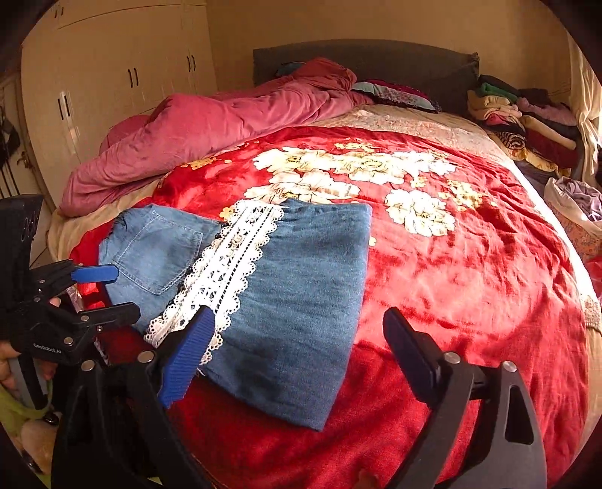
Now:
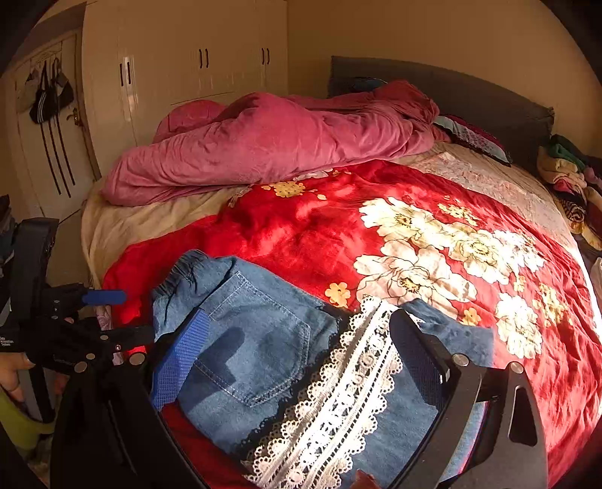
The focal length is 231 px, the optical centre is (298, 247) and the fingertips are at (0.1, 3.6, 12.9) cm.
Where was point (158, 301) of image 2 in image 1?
[101, 243]
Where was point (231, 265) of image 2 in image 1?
[149, 209]
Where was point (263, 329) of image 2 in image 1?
[169, 242]
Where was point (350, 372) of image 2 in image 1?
[223, 248]
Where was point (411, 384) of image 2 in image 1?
[277, 251]
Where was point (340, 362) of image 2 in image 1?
[217, 244]
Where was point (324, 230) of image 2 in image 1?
[223, 179]
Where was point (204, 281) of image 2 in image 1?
[131, 222]
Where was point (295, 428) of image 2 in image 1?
[184, 295]
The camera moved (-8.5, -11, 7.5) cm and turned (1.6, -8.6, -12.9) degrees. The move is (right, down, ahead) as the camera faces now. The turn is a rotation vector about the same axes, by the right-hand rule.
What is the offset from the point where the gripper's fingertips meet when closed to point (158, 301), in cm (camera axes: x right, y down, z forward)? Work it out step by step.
In image 1: (101, 243)
Lens distortion: too large to triangulate
Depth ≈ 19.7 cm
Right of the camera ≈ -14.1 cm
Down from the camera ≈ 5.5 cm
From the fingertips = (right, down, depth) - fingertips = (-14.1, 5.5, 19.7) - (0.1, 3.6, 12.9) = (-14.2, 1.9, 6.8) cm
Between the fingers? no
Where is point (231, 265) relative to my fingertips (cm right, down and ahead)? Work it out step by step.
In image 1: (149, 209)
Lens distortion: too large to triangulate
Depth ≈ 24.5 cm
Right of the camera ≈ -7.3 cm
Down from the camera ≈ 2.0 cm
From the fingertips = (right, down, depth) - fingertips = (-7.3, 2.0, 24.5) - (0.1, 3.6, 12.9) = (-7.4, -1.6, 11.6) cm
Between the fingers? no
